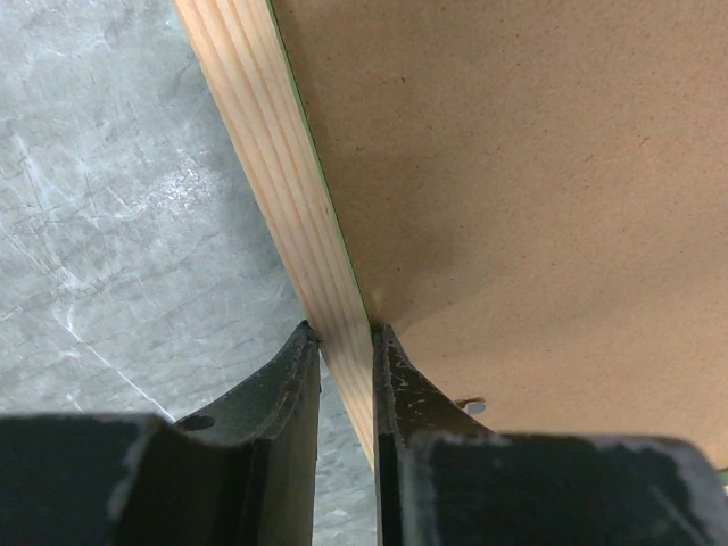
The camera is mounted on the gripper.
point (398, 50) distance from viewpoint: 10 centimeters
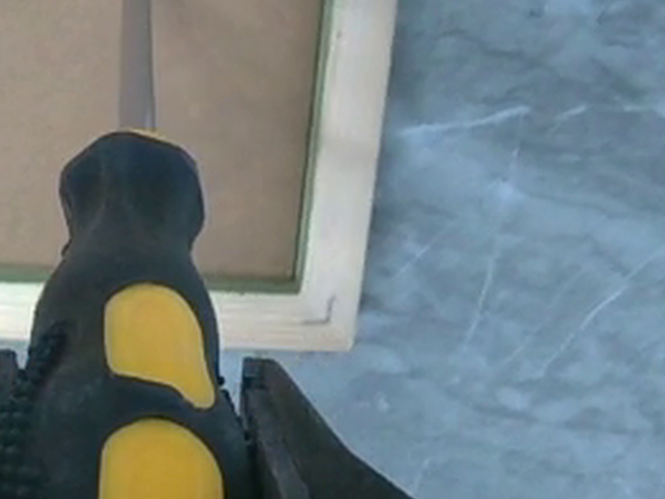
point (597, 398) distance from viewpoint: 32 centimeters
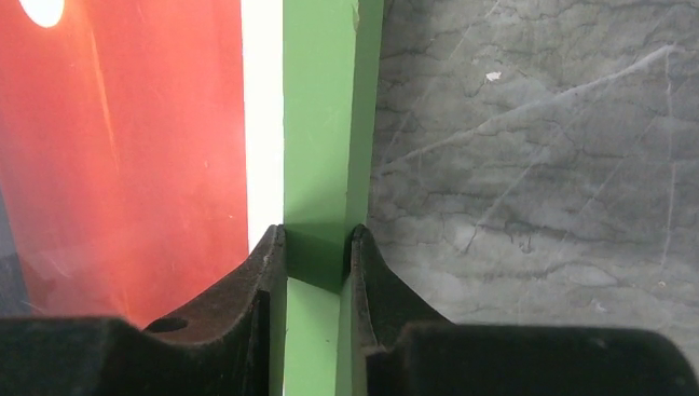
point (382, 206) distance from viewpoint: 17 centimeters
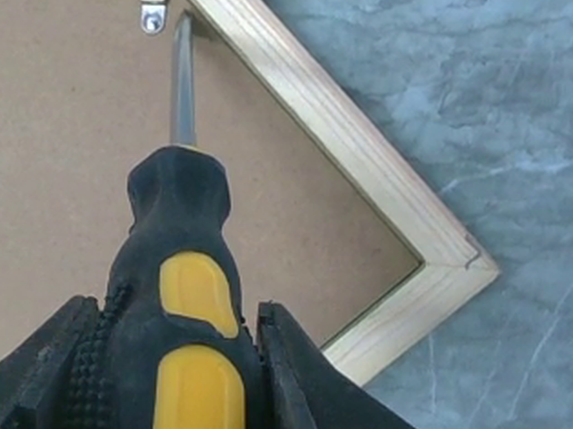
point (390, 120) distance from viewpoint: 25 centimeters
